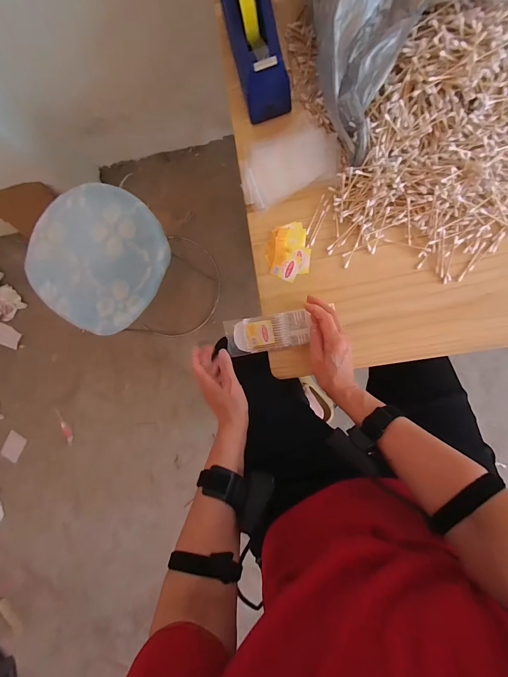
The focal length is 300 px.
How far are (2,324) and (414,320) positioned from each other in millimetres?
1315

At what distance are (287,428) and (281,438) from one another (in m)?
0.025

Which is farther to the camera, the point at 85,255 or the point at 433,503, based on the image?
the point at 85,255

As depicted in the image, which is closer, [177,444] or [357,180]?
[357,180]

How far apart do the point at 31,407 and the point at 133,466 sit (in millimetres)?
463

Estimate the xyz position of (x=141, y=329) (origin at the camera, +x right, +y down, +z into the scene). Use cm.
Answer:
(-38.8, -2.9, 104.7)

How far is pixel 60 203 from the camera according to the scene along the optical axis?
2.160 ft

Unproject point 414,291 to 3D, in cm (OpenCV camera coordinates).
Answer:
(25.5, -7.5, 48.1)

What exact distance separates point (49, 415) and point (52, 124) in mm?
933

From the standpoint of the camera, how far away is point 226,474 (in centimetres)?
38.8

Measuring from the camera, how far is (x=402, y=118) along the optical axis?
434mm

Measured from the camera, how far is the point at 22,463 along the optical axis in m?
1.128

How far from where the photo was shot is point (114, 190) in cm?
61.3

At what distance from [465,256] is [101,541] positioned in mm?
1396

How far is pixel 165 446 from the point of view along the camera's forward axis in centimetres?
104.6

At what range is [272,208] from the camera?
19.81 inches

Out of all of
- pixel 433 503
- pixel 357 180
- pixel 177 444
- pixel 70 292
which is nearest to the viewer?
pixel 433 503

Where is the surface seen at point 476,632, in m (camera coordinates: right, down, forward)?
(0.148, 0.195, 0.201)

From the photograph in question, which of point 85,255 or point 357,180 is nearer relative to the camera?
point 357,180

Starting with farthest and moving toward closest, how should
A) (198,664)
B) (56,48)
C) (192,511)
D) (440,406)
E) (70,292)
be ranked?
1. (56,48)
2. (70,292)
3. (440,406)
4. (192,511)
5. (198,664)

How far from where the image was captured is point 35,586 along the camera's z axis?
3.842 ft

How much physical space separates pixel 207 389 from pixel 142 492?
82.5 centimetres

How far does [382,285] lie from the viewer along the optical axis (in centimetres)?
48.7
